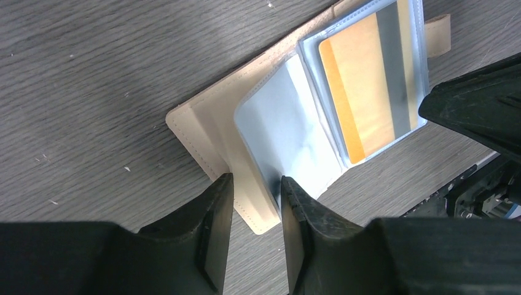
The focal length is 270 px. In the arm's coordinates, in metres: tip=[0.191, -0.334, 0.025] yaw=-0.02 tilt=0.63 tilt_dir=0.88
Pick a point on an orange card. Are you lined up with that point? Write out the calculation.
Orange card: at (356, 92)
Going straight down, the gripper lands at: (249, 175)
Gap right in the picture ≈ 0.061 m
Gap up in the picture ≈ 0.046 m
Picture right, in the arm's axes = (cos(yaw), sin(yaw)) = (cos(-0.02), sin(-0.02)) = (1.000, -0.020)
Picture up, in the arm's axes = (-sin(yaw), cos(yaw)) = (0.020, 1.000)
Move = gap right · picture right + gap up · picture up = 0.061 · (1.000, -0.020) + 0.046 · (0.020, 1.000) = (0.062, 0.045) m
New position = tip + move = (0.191, -0.334) + (0.062, 0.045) = (0.253, -0.289) m
Length of the move = √(0.062² + 0.045²) = 0.077 m
Lined up (within 0.02 m)? 0.077 ≥ 0.02, so no
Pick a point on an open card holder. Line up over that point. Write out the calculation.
Open card holder: at (206, 129)
Going straight down, the gripper lands at: (249, 175)
Gap right in the picture ≈ -0.023 m
Gap up in the picture ≈ 0.031 m
Picture right, in the arm's axes = (cos(yaw), sin(yaw)) = (cos(-0.02), sin(-0.02)) = (1.000, -0.020)
Picture up, in the arm's axes = (-sin(yaw), cos(yaw)) = (0.020, 1.000)
Move = gap right · picture right + gap up · picture up = -0.023 · (1.000, -0.020) + 0.031 · (0.020, 1.000) = (-0.022, 0.031) m
New position = tip + move = (0.191, -0.334) + (-0.022, 0.031) = (0.169, -0.303) m
Length of the move = √((-0.022)² + 0.031²) = 0.038 m
Lined up to begin with (within 0.02 m)? 0.038 ≥ 0.02, so no
